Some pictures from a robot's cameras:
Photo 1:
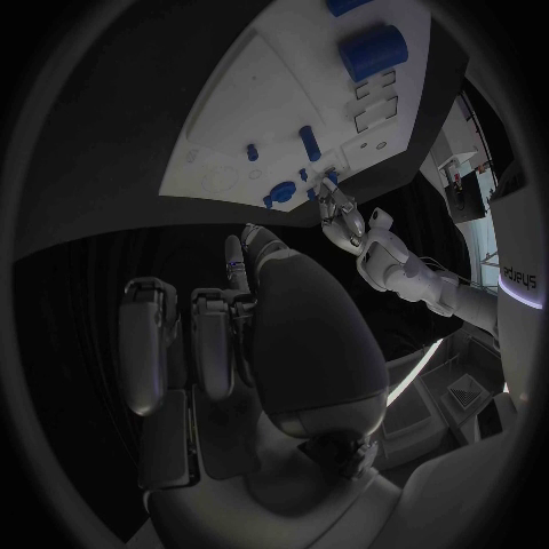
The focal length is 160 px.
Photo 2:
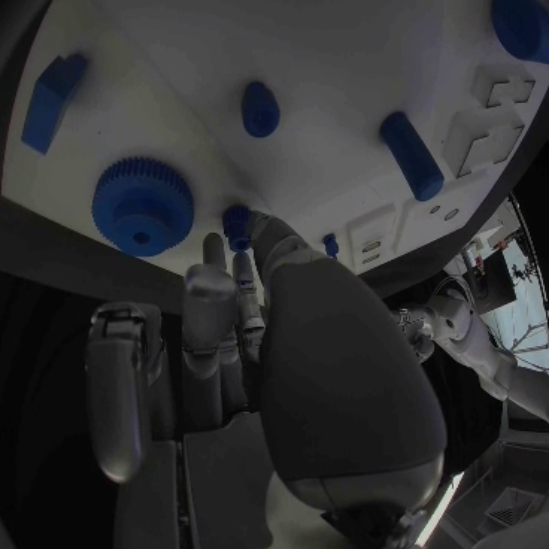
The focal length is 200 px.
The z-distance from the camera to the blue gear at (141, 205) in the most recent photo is 0.090 m.
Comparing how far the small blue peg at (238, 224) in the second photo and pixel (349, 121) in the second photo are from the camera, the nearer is pixel (349, 121) in the second photo.
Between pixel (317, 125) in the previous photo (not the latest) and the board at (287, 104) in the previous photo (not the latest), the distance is 0.057 m.
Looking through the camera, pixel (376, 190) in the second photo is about 0.152 m away.
